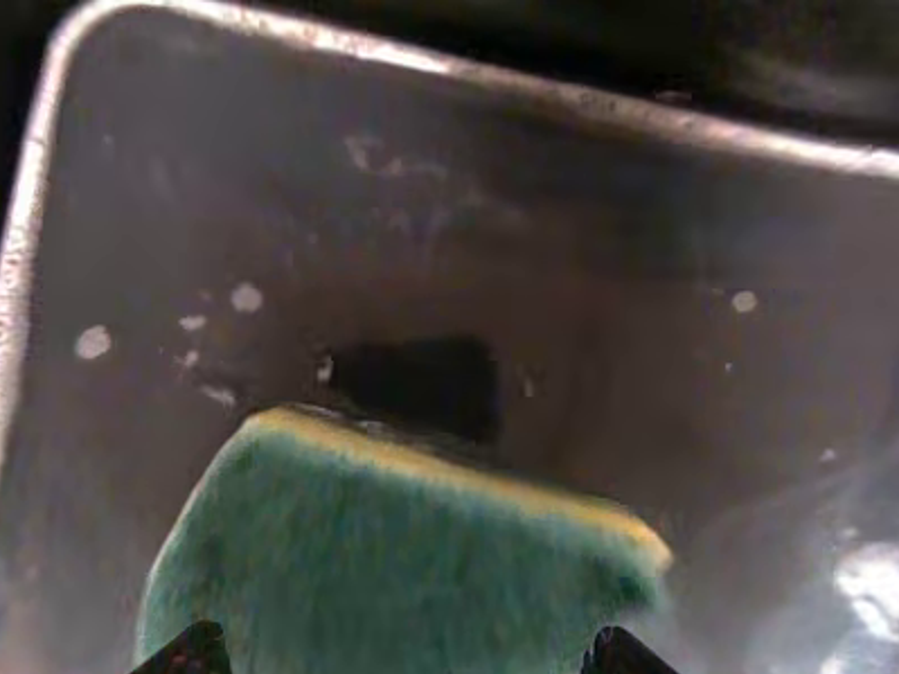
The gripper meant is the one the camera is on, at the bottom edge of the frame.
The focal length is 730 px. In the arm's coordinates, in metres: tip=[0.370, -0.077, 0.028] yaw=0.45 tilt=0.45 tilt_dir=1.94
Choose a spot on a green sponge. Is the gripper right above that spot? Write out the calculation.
Green sponge: at (411, 582)
Going straight down, the gripper lands at: (398, 629)
Gap right in the image ≈ 0.002 m
Gap up in the image ≈ 0.007 m
Image right, in the arm's axes = (cos(yaw), sin(yaw)) = (cos(0.45), sin(0.45)) = (0.900, 0.435)
Image up, in the arm's axes = (-sin(yaw), cos(yaw)) = (-0.435, 0.900)
Move = gap right · image right + gap up · image up = 0.002 · (0.900, 0.435) + 0.007 · (-0.435, 0.900) = (-0.001, 0.007) m
Goal = tip + move = (0.370, -0.077) + (-0.001, 0.007) = (0.369, -0.070) m
Length of the move = √((-0.001)² + 0.007²) = 0.007 m
Lined up (within 0.02 m)? 0.007 < 0.02, so yes
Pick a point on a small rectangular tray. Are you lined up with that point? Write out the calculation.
Small rectangular tray: at (735, 289)
Going straight down, the gripper lands at: (398, 629)
Gap right in the image ≈ 0.059 m
Gap up in the image ≈ 0.054 m
Image right, in the arm's axes = (cos(yaw), sin(yaw)) = (cos(0.45), sin(0.45)) = (0.900, 0.435)
Image up, in the arm's axes = (-sin(yaw), cos(yaw)) = (-0.435, 0.900)
Move = gap right · image right + gap up · image up = 0.059 · (0.900, 0.435) + 0.054 · (-0.435, 0.900) = (0.030, 0.074) m
Goal = tip + move = (0.370, -0.077) + (0.030, 0.074) = (0.400, -0.003) m
Length of the move = √(0.030² + 0.074²) = 0.080 m
Lined up (within 0.02 m)? 0.080 ≥ 0.02, so no
